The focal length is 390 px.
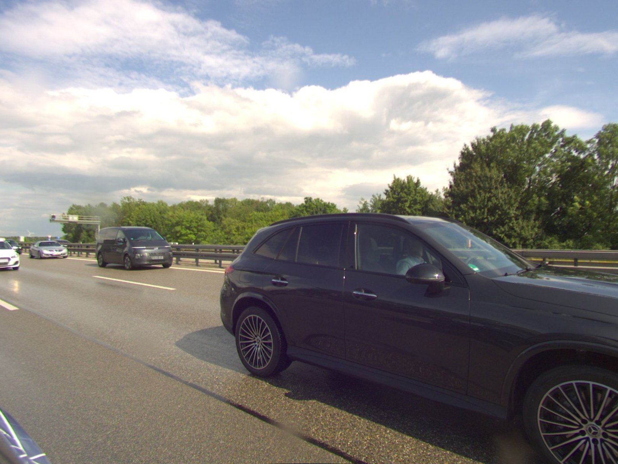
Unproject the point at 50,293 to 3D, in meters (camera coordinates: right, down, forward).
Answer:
(-6.91, 1.60, 10.37)

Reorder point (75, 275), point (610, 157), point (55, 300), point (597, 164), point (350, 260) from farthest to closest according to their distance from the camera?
point (597, 164)
point (610, 157)
point (75, 275)
point (55, 300)
point (350, 260)

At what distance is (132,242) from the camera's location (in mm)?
17421

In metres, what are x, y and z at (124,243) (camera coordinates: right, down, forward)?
(-8.33, 0.48, 17.48)

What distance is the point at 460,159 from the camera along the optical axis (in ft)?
133

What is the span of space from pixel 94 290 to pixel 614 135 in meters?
36.3

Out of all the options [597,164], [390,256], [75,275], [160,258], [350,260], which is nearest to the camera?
[350,260]

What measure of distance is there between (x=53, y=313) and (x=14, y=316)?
2.06ft

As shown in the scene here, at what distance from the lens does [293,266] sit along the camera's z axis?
144 inches

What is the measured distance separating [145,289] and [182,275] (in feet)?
12.5

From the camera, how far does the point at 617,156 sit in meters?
28.3

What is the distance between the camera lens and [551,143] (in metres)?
34.9

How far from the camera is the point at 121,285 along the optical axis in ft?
39.2

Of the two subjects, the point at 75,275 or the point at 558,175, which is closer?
the point at 75,275

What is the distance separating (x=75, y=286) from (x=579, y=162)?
37.4m

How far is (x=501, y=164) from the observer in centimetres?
3435

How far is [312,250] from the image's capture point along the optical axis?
463 centimetres

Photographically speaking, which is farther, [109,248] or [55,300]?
[109,248]

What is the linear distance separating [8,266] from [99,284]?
9571mm

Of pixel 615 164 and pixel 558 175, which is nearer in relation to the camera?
pixel 615 164

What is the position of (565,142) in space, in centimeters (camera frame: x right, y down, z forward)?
(2340, -787, 3489)

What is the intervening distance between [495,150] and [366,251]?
3473 cm

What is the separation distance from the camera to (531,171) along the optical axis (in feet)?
103
